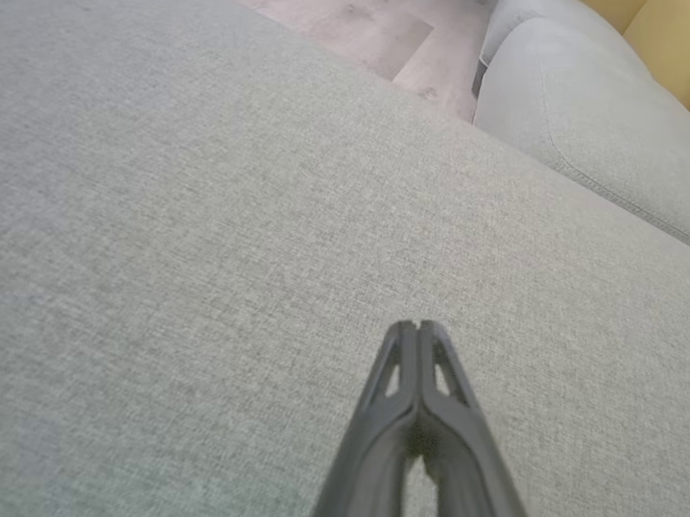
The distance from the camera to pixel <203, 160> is 216 mm.
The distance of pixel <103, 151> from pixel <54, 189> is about 29 mm.
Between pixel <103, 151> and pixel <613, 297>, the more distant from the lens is pixel <613, 297>.
